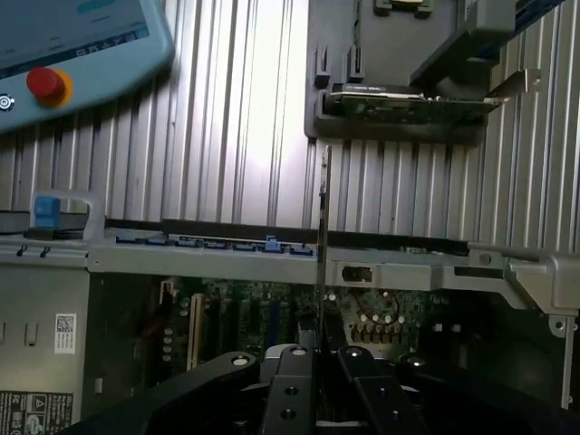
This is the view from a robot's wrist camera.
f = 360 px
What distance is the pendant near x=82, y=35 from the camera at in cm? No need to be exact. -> ~35 centimeters
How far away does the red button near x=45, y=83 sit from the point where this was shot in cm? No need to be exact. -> ~33 centimeters
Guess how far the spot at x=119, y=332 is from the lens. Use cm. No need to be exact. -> ~28 centimeters
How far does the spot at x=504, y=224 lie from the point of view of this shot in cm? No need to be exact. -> ~41 centimeters
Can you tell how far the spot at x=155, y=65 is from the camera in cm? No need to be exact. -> ~36 centimeters
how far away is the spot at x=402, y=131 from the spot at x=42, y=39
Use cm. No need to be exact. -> ~39 centimeters
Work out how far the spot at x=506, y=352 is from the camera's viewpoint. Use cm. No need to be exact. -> ~32 centimeters
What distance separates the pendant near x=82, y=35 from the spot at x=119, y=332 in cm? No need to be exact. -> ~29 centimeters
